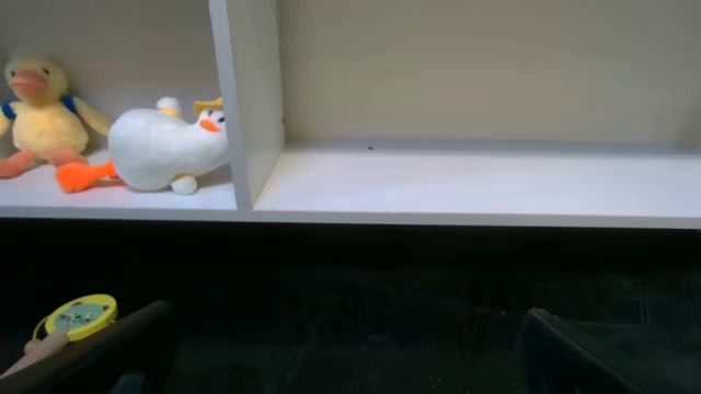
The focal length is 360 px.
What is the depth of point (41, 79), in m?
0.36
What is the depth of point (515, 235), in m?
0.37
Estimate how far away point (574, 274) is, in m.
0.35
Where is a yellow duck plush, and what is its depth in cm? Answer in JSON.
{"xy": [49, 132], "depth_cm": 35.9}
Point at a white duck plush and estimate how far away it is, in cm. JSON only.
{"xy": [167, 151], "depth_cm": 30.0}
